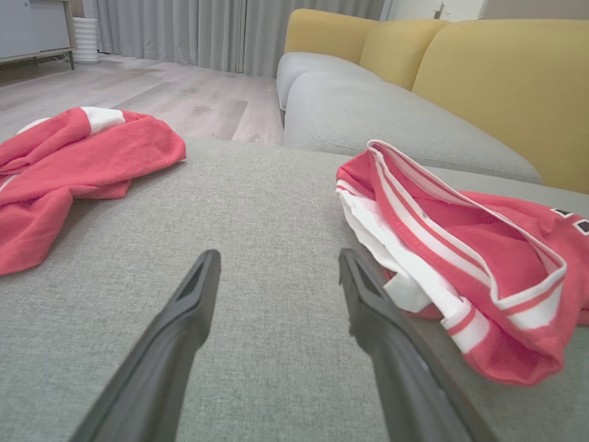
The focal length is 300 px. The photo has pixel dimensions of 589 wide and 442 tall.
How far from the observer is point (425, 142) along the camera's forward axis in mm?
670

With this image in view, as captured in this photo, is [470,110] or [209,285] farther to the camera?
[470,110]

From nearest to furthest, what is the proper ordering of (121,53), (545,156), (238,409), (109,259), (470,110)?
(238,409) < (109,259) < (545,156) < (470,110) < (121,53)

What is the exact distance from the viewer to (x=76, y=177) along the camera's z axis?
21.8cm

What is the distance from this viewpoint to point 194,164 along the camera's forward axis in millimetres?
326

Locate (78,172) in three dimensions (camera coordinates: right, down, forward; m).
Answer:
(-0.167, -0.038, 0.222)

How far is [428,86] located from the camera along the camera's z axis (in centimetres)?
140.7

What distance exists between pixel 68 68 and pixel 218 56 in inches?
57.74

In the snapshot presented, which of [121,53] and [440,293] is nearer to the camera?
[440,293]

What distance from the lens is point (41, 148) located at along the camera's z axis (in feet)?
0.72

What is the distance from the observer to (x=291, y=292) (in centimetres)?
19.1

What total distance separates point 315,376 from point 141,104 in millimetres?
2024

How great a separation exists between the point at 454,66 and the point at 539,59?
0.43m

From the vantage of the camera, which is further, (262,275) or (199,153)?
(199,153)

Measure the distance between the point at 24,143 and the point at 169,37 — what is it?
3653mm

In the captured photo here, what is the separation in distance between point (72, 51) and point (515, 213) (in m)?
3.28

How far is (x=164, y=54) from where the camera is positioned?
322.3 cm

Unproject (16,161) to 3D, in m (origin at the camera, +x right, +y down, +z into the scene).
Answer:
(-0.213, -0.046, 0.215)

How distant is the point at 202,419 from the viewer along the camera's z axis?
128 millimetres

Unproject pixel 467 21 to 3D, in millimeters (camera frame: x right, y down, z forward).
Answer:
(720, -830, 1288)

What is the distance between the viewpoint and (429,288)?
16.9 cm

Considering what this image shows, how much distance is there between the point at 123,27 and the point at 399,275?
402.2cm

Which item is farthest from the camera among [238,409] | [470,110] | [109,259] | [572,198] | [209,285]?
[470,110]
